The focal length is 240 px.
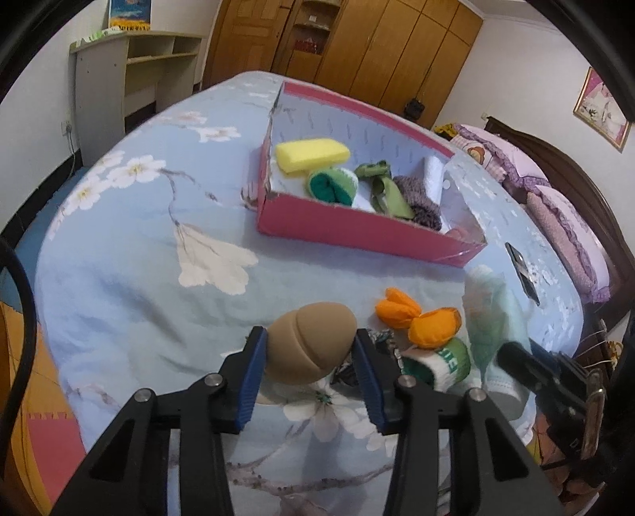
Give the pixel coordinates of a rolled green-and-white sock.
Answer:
(441, 359)

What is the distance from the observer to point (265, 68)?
228.1 cm

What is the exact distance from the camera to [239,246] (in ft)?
0.596

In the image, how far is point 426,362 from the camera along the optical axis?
13.4 centimetres

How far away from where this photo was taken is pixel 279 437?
105 millimetres

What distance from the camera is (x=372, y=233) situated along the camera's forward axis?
20.9 centimetres

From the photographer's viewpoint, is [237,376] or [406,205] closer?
[237,376]

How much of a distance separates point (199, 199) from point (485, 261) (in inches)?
15.66

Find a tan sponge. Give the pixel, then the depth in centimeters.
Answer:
(312,343), 10.8 centimeters

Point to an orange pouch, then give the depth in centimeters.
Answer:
(417, 320), 15.2 centimeters

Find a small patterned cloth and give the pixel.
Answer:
(381, 337)

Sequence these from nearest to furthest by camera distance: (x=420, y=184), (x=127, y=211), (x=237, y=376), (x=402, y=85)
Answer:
1. (x=237, y=376)
2. (x=127, y=211)
3. (x=420, y=184)
4. (x=402, y=85)

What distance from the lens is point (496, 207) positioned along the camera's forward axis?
2.006 ft

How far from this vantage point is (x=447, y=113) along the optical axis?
2180 mm

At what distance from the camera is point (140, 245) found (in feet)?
0.490

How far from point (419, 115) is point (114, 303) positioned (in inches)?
128.59

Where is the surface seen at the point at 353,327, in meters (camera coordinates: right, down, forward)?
(0.022, 0.027, 0.115)

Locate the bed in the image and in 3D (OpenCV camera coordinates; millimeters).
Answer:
(131, 286), at (-116, 10, 130)

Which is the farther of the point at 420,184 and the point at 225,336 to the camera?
the point at 420,184

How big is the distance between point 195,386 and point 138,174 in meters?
0.226

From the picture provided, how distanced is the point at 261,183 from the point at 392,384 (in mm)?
183

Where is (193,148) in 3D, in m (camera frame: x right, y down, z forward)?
(-0.134, -0.145, 0.237)
